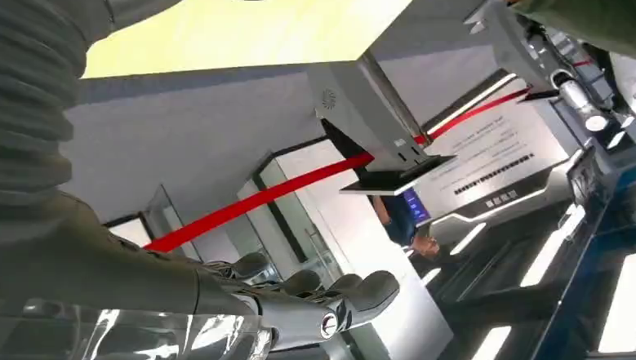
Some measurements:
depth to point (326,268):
3.6 m
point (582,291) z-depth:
3.1 m
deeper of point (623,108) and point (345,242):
point (345,242)
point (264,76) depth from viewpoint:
2.4 m
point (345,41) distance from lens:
0.7 m
